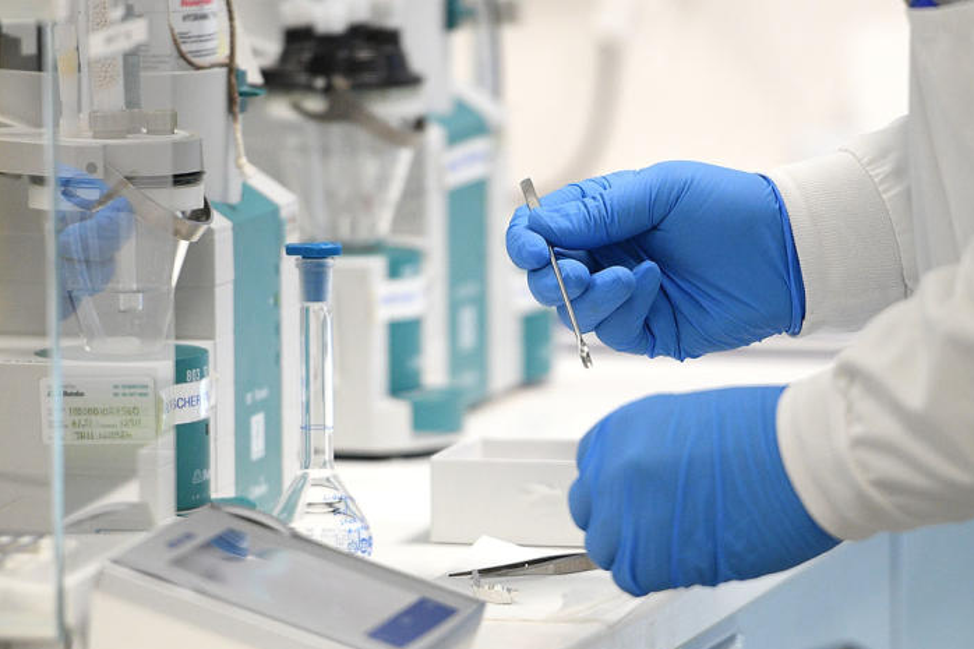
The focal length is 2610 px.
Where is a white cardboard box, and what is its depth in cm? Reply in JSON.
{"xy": [504, 491], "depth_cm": 159.4}
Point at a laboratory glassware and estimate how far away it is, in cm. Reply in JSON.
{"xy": [316, 450], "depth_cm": 152.7}
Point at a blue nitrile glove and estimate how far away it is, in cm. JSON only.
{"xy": [666, 258], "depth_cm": 162.9}
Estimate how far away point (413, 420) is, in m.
1.939
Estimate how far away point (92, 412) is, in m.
1.292
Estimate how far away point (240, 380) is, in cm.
160.5
